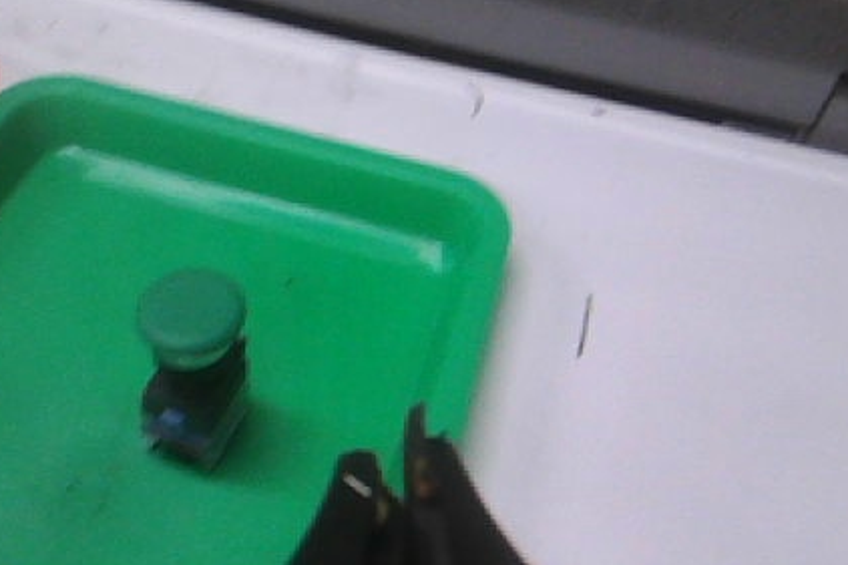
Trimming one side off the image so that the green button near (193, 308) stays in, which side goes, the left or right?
Right
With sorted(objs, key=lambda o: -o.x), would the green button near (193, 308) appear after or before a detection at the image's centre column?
After
